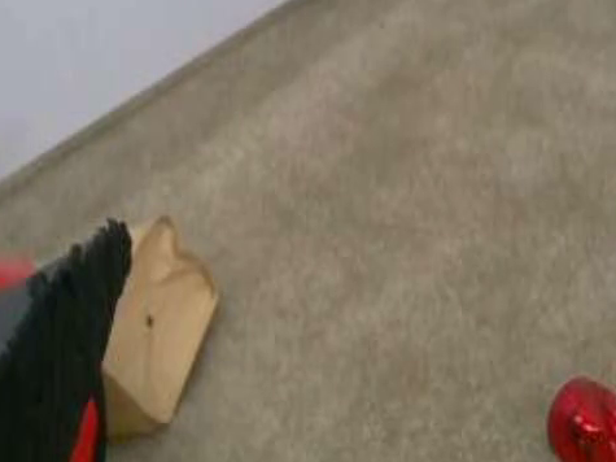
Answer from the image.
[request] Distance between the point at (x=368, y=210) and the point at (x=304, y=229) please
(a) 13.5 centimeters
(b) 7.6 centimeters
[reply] b
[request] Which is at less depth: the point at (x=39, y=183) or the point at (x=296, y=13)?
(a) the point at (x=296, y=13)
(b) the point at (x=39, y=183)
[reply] b
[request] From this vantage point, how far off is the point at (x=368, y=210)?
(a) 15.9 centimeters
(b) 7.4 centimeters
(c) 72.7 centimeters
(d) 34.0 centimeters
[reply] c
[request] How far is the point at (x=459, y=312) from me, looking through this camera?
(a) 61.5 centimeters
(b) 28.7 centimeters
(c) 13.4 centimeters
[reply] a
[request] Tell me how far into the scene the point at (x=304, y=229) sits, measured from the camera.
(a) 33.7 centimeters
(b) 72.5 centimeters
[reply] b
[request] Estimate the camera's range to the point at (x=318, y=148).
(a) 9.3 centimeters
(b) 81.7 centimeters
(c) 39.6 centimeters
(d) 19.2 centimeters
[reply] b
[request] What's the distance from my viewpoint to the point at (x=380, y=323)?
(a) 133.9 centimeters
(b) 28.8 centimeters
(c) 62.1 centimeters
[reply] c
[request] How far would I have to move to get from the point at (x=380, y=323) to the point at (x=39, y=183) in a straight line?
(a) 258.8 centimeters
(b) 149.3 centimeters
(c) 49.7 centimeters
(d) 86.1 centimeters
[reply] c
